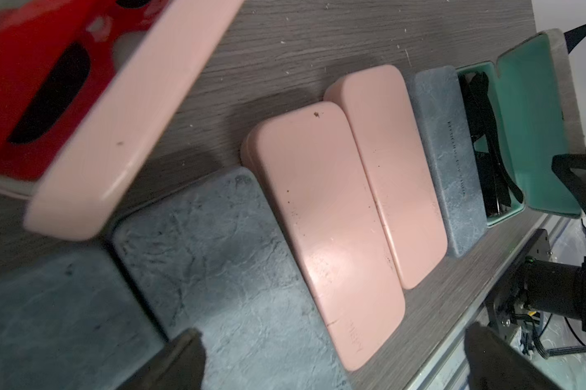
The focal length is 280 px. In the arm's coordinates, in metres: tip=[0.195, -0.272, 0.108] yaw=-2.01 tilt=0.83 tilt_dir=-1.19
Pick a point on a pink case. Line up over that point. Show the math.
Pink case: pixel (300, 153)
Where the gripper would land: (262, 303)
Error right in the image ≈ 0.021 m
Error up in the image ≈ 0.076 m
Image right, in the arm's axes = (cos(yaw), sin(yaw)) = (cos(-2.01), sin(-2.01)) = (-0.425, -0.905)
Image up, in the arm's axes = (-sin(yaw), cos(yaw)) = (0.905, -0.425)
Move = error right × image right + error up × image up = 0.021 × (-0.425, -0.905) + 0.076 × (0.905, -0.425) = (0.060, -0.051) m
New position = tip + move = (0.195, -0.272) + (0.060, -0.051) = (0.255, -0.323) m
Distance to move = √(0.060² + (-0.051)²) = 0.079 m
Already lined up (within 0.02 m)? 0.079 ≥ 0.02, so no
